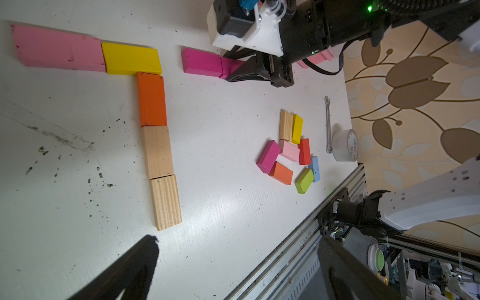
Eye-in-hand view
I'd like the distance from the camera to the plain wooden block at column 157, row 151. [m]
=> About 0.206 m.
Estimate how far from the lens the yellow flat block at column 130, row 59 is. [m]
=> About 0.195 m.
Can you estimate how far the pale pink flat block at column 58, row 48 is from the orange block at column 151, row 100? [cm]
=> About 8.7 cm.
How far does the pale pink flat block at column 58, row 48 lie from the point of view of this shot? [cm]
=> About 15.9 cm.
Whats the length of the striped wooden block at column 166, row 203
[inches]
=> About 2.3 in.
